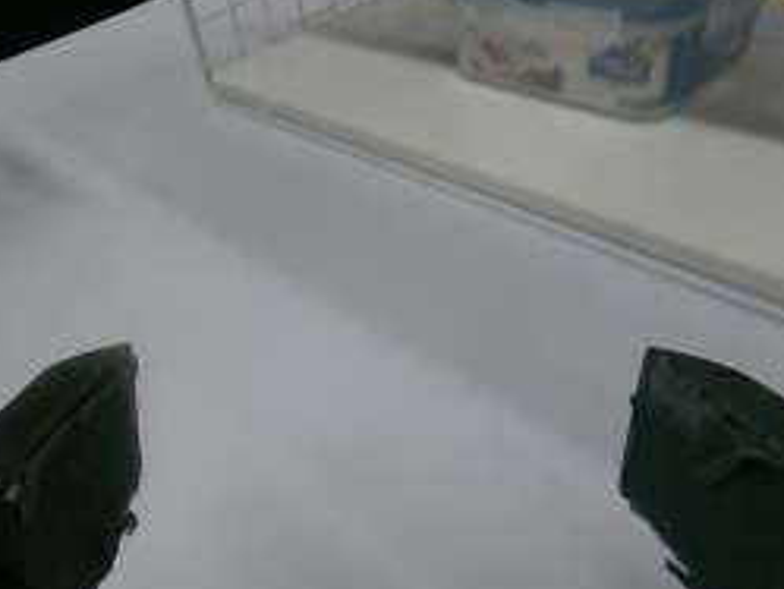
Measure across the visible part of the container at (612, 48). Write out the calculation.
Actual span ≈ 12.5 cm
Edge pixels: (458, 50), (744, 50)
Apparent span = 744 - 458 = 286 px
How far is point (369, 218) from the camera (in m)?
0.30
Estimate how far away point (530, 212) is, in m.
0.27
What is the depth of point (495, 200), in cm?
28.5
